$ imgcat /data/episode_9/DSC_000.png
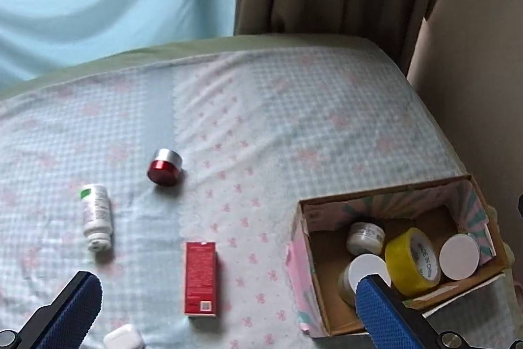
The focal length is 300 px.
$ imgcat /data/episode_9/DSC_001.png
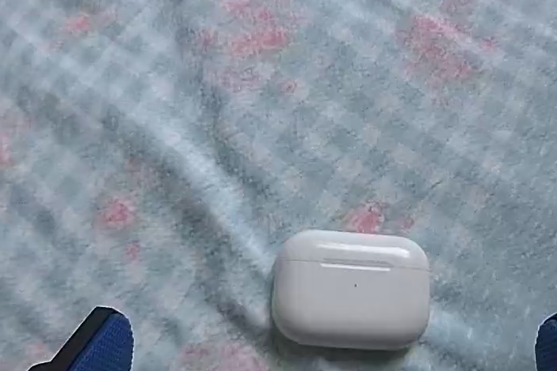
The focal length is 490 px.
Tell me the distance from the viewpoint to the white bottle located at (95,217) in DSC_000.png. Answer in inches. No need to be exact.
18
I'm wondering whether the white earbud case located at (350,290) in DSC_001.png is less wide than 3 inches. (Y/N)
Y
